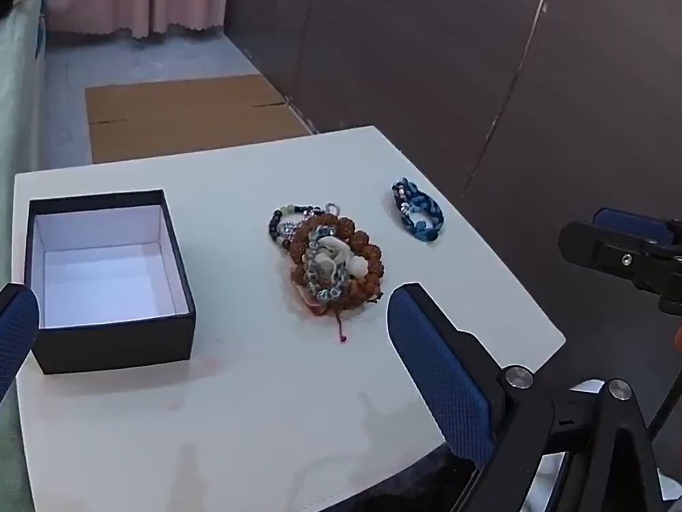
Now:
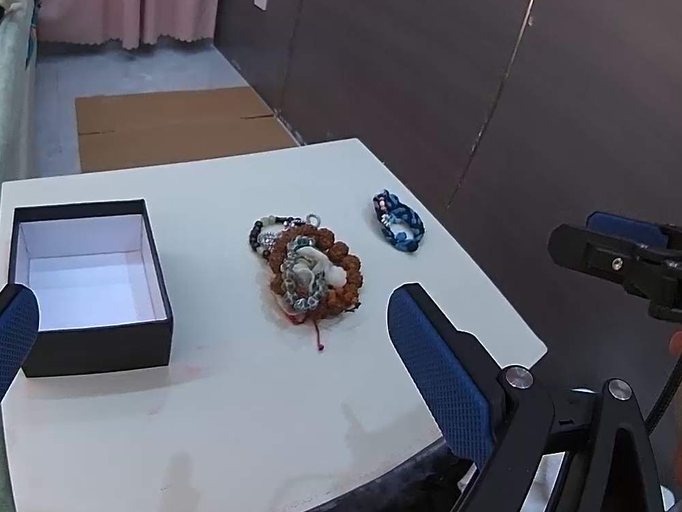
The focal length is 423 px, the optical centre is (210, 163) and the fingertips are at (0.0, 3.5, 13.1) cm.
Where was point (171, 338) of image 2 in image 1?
[193, 332]
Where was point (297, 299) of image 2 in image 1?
[319, 290]
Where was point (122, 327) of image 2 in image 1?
[141, 322]
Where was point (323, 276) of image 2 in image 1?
[344, 266]
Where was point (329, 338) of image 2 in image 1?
[351, 329]
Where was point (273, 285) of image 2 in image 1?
[294, 276]
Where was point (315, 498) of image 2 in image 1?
[334, 495]
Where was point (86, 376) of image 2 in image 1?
[104, 372]
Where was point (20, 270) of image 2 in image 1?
[35, 263]
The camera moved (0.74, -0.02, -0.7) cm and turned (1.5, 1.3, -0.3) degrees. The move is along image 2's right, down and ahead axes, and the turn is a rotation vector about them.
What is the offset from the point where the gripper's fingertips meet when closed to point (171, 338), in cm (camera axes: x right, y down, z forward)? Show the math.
In image 1: (193, 332)
Lens distortion: too large to triangulate
Depth by eye ~ 25.1 cm
Right of the camera ~ -2.5 cm
Down from the camera ~ 11.1 cm
Offset = (right, down, depth) - fingertips = (-2.5, 11.1, 25.1) - (0.0, 3.5, 13.1) = (-2.5, 7.6, 12.0) cm
Would closing now pinch that exact spot? no
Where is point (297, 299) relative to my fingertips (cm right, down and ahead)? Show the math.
In image 1: (319, 290)
Lens distortion: too large to triangulate
Depth by eye ~ 30.6 cm
Right of the camera ~ 6.6 cm
Down from the camera ~ 10.3 cm
Offset = (right, down, depth) - fingertips = (6.6, 10.3, 30.6) - (0.0, 3.5, 13.1) = (6.6, 6.8, 17.5) cm
Would closing now pinch that exact spot? no
